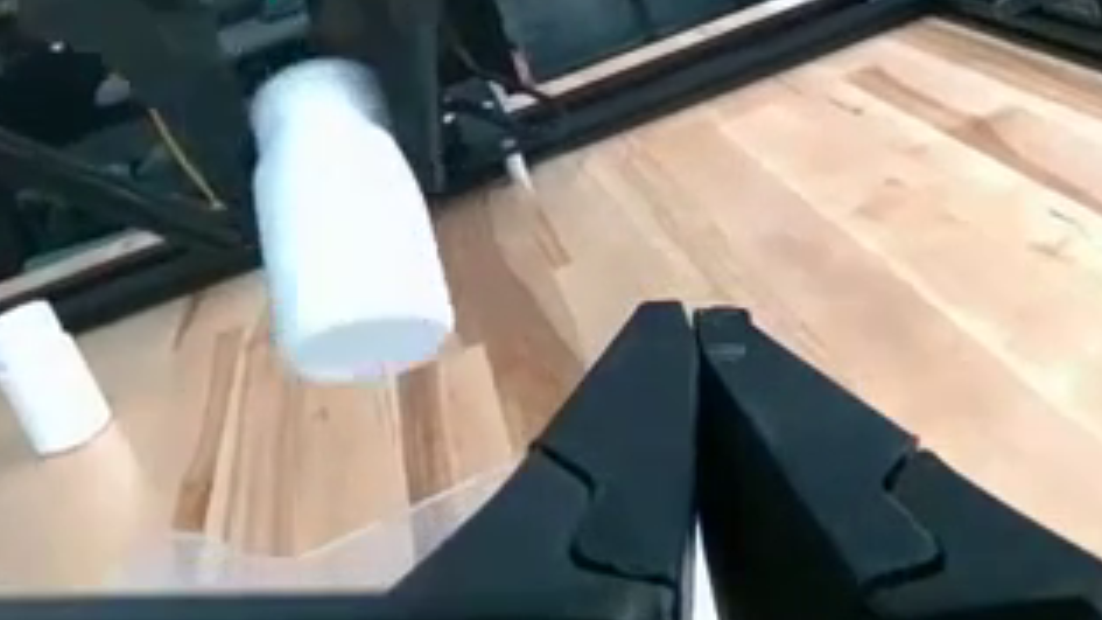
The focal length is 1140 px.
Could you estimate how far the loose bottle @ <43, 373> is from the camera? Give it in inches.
about 23.1 in

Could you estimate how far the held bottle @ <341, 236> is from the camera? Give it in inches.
about 9.5 in

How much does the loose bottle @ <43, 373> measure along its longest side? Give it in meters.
about 0.081 m

